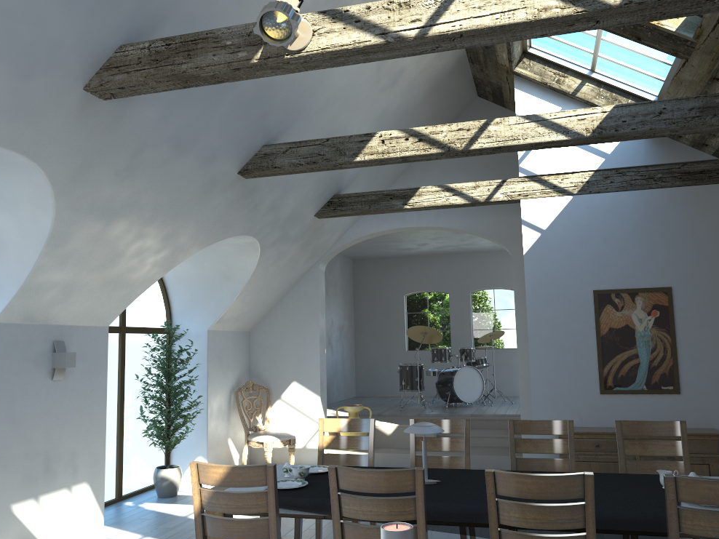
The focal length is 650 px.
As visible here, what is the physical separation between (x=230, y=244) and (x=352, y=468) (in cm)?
442

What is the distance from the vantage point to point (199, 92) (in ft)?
14.8

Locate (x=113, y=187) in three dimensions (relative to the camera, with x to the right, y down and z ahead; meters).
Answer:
(-1.75, -0.59, 4.61)

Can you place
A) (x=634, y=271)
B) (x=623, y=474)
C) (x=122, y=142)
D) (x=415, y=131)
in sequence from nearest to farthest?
1. (x=623, y=474)
2. (x=122, y=142)
3. (x=415, y=131)
4. (x=634, y=271)

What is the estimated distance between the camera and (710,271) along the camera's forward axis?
249 inches

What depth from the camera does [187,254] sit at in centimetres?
610

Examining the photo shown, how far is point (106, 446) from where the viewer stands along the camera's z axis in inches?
265

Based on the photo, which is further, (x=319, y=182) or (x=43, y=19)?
(x=319, y=182)

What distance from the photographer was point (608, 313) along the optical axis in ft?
21.4

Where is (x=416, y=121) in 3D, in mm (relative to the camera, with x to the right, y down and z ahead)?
(676, -1748, 7625)

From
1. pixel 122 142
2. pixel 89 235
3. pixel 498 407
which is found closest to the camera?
pixel 122 142

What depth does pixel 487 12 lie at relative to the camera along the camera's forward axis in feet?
10.3

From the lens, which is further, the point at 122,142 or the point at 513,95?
the point at 513,95

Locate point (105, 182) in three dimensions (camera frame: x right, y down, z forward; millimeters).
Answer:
(-1774, -606, 4518)

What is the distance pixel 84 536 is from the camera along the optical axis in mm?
5584

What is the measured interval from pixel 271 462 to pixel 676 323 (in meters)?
4.88

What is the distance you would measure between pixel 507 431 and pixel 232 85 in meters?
6.52

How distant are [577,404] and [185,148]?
4.50 metres

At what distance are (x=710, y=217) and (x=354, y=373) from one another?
8667 mm

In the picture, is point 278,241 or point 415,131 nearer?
point 415,131

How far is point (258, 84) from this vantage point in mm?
4917

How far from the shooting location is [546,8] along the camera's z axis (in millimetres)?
3061

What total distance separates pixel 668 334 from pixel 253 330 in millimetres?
5215
